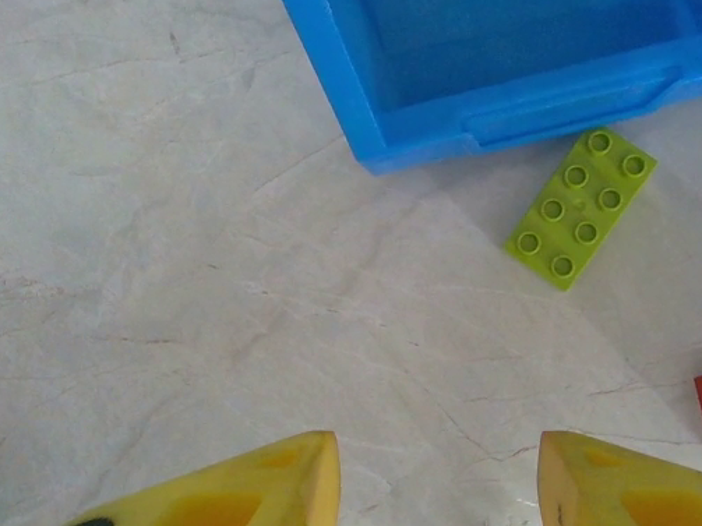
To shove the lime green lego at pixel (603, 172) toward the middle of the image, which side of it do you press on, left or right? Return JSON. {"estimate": "right"}
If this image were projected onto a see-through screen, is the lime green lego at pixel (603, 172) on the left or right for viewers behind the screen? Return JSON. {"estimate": "left"}
